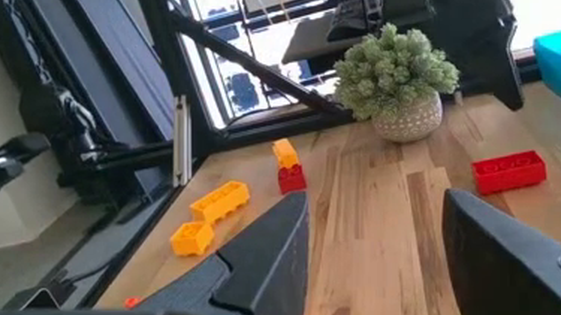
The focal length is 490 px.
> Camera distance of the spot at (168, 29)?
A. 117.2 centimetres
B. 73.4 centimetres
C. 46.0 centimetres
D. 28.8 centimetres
B.
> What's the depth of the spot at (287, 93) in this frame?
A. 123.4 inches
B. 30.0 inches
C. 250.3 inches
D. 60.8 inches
B.
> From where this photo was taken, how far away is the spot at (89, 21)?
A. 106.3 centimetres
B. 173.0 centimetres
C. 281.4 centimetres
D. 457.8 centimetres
C.
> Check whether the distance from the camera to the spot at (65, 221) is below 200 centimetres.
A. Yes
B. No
B.
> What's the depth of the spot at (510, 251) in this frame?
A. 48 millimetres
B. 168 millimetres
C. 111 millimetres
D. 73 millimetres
D.
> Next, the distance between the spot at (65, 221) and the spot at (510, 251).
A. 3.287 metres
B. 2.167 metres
A.
